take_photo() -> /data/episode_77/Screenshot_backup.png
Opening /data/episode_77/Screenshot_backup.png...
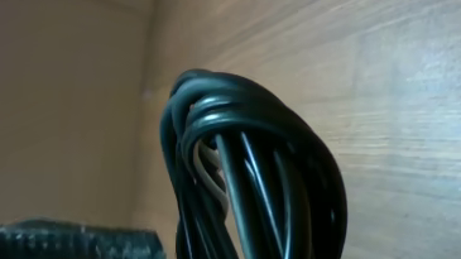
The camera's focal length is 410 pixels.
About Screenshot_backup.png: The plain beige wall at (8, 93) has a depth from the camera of 0.765 meters.
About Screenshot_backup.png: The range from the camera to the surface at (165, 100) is 0.733 meters.
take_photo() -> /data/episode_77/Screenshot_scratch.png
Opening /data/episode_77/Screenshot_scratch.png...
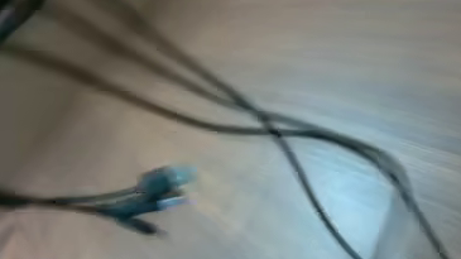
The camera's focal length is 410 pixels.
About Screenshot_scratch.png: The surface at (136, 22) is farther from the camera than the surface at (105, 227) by 0.383 meters.
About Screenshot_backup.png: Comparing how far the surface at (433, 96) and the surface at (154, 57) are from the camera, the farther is the surface at (154, 57).
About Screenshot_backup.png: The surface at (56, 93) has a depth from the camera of 0.794 meters.
